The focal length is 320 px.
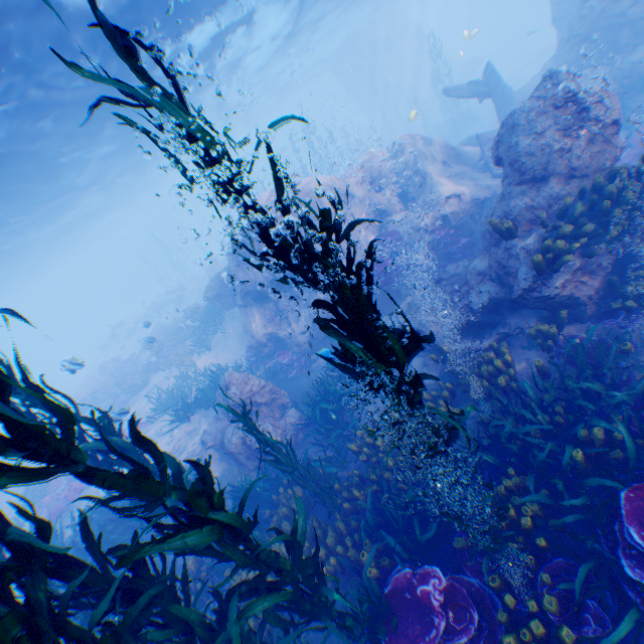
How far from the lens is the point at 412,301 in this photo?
29.4 feet

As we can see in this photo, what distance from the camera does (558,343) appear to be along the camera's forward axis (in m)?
6.56

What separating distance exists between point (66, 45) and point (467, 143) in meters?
17.8

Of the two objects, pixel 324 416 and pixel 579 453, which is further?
pixel 324 416

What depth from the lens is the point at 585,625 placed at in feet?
12.3

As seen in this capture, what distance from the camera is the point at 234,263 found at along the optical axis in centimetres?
1434

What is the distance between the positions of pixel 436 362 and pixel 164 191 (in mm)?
62224

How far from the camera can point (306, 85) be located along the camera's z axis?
171 feet

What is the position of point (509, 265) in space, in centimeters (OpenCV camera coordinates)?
(389, -118, 667)

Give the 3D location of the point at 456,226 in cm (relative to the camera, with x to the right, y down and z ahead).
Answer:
(493, -349, 1182)

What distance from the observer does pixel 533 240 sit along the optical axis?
649 centimetres

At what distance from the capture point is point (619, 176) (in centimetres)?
585

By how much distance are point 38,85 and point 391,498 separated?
1695cm

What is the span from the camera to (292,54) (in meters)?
29.6

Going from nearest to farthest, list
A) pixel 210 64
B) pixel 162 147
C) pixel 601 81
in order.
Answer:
pixel 162 147
pixel 601 81
pixel 210 64

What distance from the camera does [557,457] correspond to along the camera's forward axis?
498 cm

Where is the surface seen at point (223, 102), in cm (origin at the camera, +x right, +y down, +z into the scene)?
(-882, -1977, 2895)

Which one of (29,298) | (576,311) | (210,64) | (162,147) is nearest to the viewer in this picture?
(162,147)

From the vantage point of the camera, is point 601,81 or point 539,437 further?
point 601,81

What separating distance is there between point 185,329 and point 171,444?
12.5 metres

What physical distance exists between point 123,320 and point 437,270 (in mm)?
37582

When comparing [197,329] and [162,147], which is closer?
[162,147]

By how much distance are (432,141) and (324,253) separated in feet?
50.4
